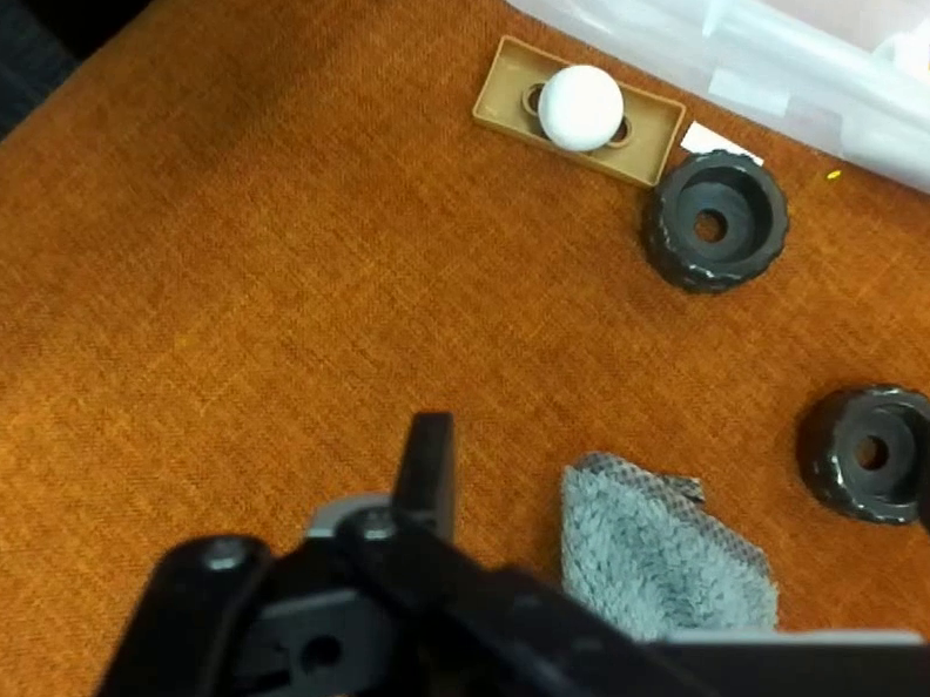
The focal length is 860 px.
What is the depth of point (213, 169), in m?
0.37
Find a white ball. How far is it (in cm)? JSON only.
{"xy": [580, 108], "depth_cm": 35.5}
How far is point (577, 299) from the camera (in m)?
0.38
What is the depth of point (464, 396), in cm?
36.7
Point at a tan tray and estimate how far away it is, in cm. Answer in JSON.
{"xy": [645, 132], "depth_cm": 38.5}
